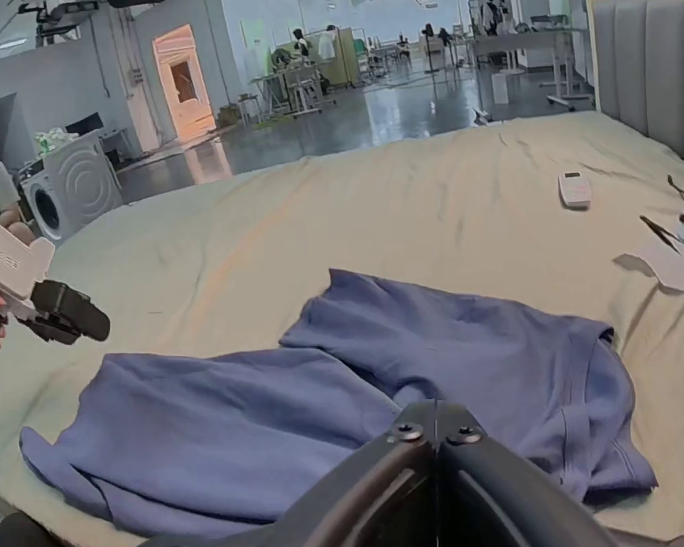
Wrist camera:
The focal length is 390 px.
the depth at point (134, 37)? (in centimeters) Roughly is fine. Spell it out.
six hundred thirty-two centimetres

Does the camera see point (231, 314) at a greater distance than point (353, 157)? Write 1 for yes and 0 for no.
0

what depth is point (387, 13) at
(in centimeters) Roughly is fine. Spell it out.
five hundred ninety-nine centimetres

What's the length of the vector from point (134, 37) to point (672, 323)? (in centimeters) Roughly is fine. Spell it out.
eight hundred ninety-eight centimetres

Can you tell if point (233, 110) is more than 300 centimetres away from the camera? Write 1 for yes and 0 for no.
1

